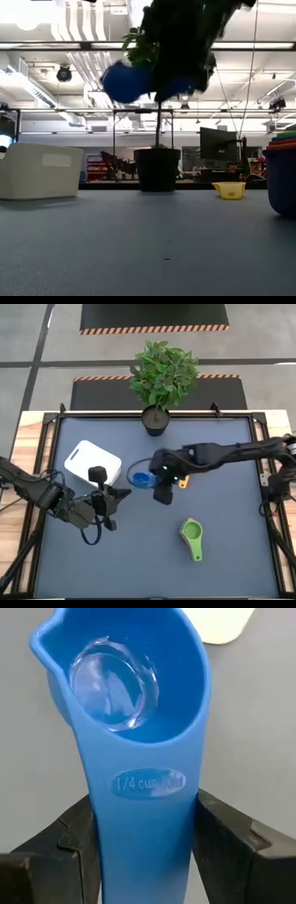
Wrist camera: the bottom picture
Is the gripper lined up with the bowl @ (116, 678) to within 20 mm?
No.

How far forward, along the gripper's axis, is the bowl @ (116, 678) from the tips of the jaws in millimetres? Digits only.
17

